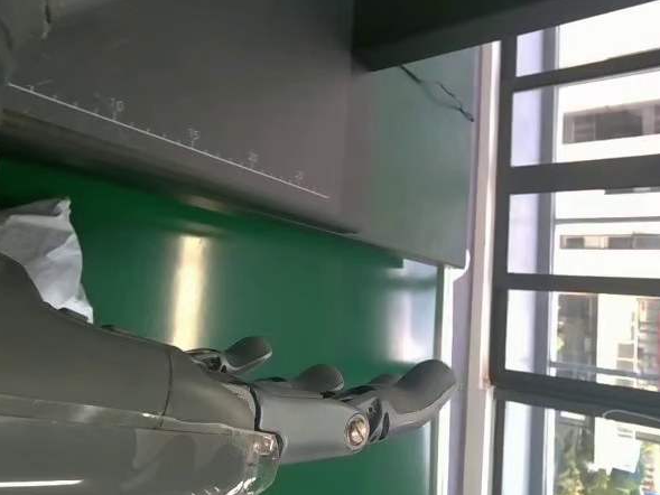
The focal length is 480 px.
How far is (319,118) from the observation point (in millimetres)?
366

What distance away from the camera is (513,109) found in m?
2.37

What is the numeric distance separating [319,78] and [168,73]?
0.13 meters

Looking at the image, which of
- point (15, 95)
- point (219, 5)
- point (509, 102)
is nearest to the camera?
point (15, 95)

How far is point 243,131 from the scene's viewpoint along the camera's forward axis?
30.5 cm

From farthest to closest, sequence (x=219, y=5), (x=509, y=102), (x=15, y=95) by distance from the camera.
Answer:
1. (x=509, y=102)
2. (x=219, y=5)
3. (x=15, y=95)

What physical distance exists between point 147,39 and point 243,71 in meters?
0.07

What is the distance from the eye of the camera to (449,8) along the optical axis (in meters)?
0.35

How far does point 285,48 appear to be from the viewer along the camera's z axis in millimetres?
334

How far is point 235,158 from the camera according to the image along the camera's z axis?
0.30m

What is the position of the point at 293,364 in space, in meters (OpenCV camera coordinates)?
(-0.035, 0.110, 0.451)

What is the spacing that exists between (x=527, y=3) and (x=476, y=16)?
3.4cm

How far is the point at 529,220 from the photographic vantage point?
224.5 cm

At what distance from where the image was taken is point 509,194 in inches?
90.88

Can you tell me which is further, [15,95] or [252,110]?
[252,110]

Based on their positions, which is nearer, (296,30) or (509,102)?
(296,30)

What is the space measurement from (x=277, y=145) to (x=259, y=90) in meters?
0.04

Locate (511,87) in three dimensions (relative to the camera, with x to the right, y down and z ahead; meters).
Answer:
(0.894, -0.786, 2.384)

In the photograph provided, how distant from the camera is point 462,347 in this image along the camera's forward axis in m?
2.20

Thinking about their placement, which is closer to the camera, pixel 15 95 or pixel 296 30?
pixel 15 95

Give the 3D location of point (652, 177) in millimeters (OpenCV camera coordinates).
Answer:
(1325, -288, 1981)

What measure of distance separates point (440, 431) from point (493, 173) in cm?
182.0

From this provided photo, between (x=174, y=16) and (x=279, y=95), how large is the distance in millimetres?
87
